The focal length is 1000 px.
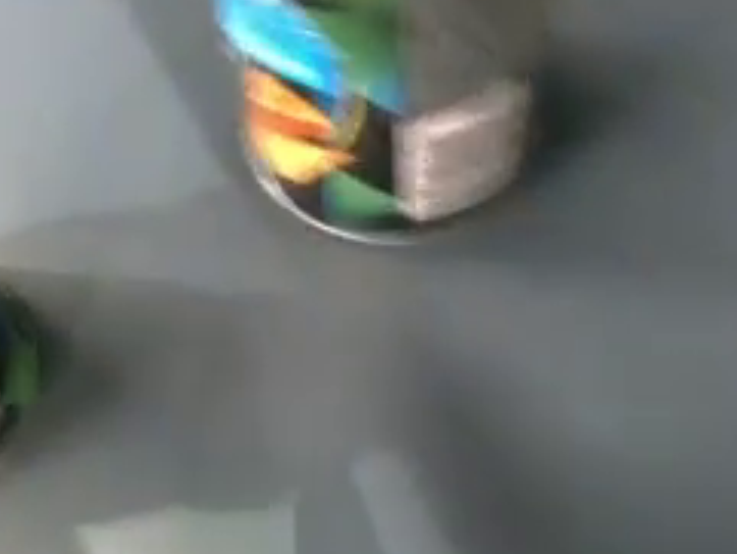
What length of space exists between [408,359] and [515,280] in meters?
0.03

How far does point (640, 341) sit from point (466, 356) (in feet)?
0.12

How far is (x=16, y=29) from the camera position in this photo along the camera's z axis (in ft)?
0.94

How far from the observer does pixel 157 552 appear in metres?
0.22

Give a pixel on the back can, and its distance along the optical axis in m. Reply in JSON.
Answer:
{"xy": [371, 16], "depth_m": 0.175}

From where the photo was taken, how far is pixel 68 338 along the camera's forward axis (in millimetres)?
241

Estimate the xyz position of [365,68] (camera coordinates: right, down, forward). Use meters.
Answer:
(-0.001, -0.038, 0.187)

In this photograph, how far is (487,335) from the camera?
0.23 meters

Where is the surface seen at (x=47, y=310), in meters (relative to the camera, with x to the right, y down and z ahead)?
(-0.081, 0.008, 0.245)

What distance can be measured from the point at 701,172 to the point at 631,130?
0.02 metres

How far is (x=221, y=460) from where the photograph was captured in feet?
0.73

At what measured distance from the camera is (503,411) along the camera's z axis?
22.0 cm

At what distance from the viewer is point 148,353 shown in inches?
9.33

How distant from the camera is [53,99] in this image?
27.5 cm

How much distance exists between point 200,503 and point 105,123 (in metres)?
0.11
